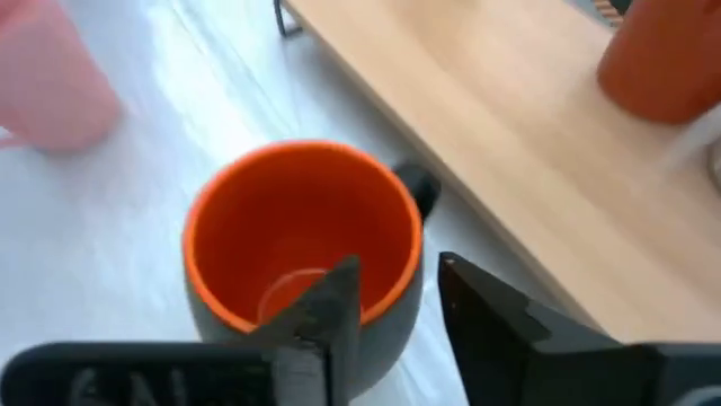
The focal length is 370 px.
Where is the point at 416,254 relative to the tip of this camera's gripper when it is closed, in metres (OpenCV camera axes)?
(0.007, -0.002, 0.012)

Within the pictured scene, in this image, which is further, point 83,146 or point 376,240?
point 83,146

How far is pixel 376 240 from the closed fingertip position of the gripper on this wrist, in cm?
4.7

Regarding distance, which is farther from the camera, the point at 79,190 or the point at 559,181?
the point at 79,190

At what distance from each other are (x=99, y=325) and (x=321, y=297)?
0.701ft

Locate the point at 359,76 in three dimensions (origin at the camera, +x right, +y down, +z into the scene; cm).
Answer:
(-0.2, -9.1, 25.6)

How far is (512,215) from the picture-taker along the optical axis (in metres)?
0.21

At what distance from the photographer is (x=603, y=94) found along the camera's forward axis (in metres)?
0.25

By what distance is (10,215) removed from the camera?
248 mm

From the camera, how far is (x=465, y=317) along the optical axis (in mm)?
83

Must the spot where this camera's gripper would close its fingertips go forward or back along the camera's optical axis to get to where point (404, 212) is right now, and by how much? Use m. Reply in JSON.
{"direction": "forward", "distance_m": 0.021}

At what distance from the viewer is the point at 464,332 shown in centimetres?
8.4

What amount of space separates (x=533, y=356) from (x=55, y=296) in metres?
0.28

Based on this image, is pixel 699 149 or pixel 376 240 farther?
pixel 699 149

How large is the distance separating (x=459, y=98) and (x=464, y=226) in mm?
88

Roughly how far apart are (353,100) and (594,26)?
20.1cm

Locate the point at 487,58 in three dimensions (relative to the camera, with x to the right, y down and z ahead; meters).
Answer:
(0.092, -0.109, 0.269)

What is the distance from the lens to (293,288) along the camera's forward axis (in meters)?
0.18

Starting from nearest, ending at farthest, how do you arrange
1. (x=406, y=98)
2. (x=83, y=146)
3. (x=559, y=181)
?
1. (x=559, y=181)
2. (x=406, y=98)
3. (x=83, y=146)

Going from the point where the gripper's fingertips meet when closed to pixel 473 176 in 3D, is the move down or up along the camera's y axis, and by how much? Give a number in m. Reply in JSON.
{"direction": "up", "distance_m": 0.036}

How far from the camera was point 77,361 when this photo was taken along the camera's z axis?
0.115 ft

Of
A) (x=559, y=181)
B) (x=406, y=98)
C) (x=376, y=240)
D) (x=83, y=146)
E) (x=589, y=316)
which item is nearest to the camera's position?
(x=376, y=240)

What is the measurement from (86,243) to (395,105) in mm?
227

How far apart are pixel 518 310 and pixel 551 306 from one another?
0.614 feet

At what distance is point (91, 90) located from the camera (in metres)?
0.26

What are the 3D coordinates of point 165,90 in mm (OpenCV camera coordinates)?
(-168, -97, 306)

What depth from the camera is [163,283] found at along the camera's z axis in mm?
230
